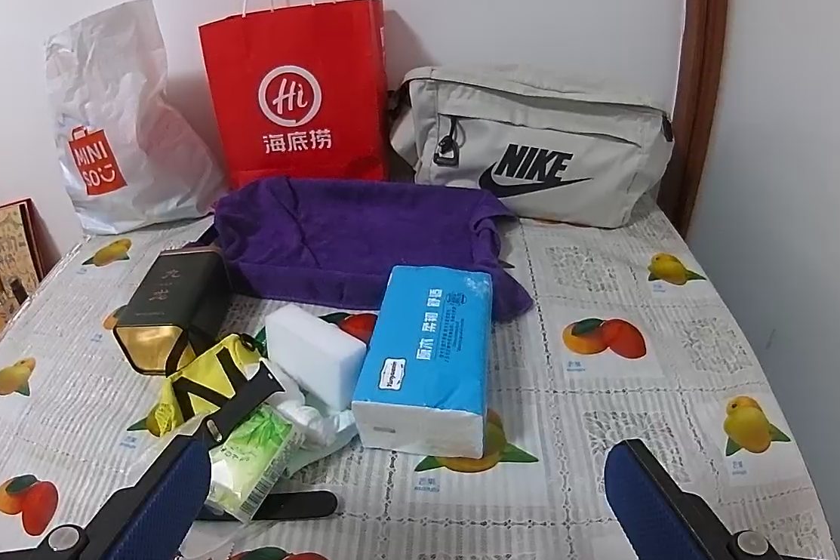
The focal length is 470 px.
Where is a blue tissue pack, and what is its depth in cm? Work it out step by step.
Position in the image: (421, 384)
Edges: (365, 356), (486, 364)
Span in the image = sqrt((486 - 365)^2 + (364 - 356)^2) = 121 px
True span ≈ 8.5 cm
Distance from the camera = focal length * true span / span in the image = 470 * 8.5 / 121 = 33.0 cm
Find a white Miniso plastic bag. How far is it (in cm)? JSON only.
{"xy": [136, 166], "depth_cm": 51.2}
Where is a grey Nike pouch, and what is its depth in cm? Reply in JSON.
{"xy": [564, 149], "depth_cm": 52.1}
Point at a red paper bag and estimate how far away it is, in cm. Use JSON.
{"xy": [295, 77], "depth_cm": 52.7}
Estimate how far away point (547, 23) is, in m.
0.577
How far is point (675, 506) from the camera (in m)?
0.074
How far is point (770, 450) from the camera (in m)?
0.288
